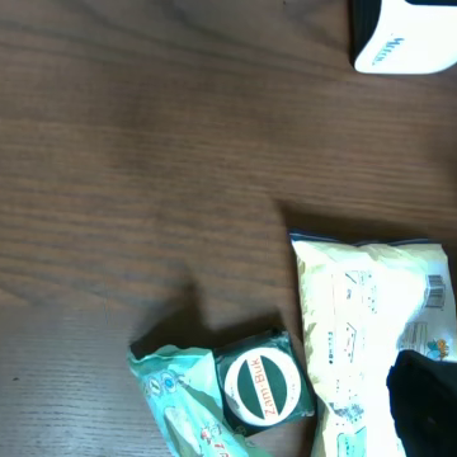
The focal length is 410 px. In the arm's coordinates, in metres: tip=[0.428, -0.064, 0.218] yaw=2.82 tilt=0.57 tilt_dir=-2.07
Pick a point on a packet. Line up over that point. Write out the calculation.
Packet: pixel (377, 297)
Where the gripper would land: (151, 304)
Offset right in the image: about 0.149 m
Offset up in the image: about 0.009 m
Image right, in the arm's axes = (cos(yaw), sin(yaw)) = (cos(2.82), sin(2.82)) = (-0.949, 0.316)
Image up, in the arm's axes = (-sin(yaw), cos(yaw)) = (-0.316, -0.949)
Move = offset right * image right + offset up * image up = 0.149 * (-0.949, 0.316) + 0.009 * (-0.316, -0.949) = (-0.144, 0.039) m
Target = tip + move = (0.428, -0.064) + (-0.144, 0.039) = (0.284, -0.025) m
Distance to move = sqrt((-0.144)^2 + 0.039^2) = 0.149 m
Lined up before moving (within 0.02 m)? 0.149 >= 0.02, so no
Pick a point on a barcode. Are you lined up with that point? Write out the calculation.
Barcode: pixel (436, 290)
Where the gripper would land: (151, 304)
Offset right in the image: about 0.200 m
Offset up in the image: about 0.014 m
Image right, in the arm's axes = (cos(yaw), sin(yaw)) = (cos(2.82), sin(2.82)) = (-0.949, 0.316)
Image up, in the arm's axes = (-sin(yaw), cos(yaw)) = (-0.316, -0.949)
Move = offset right * image right + offset up * image up = 0.200 * (-0.949, 0.316) + 0.014 * (-0.316, -0.949) = (-0.194, 0.050) m
Target = tip + move = (0.428, -0.064) + (-0.194, 0.050) = (0.234, -0.014) m
Distance to move = sqrt((-0.194)^2 + 0.050^2) = 0.200 m
Lined up (within 0.02 m)? 0.200 >= 0.02, so no
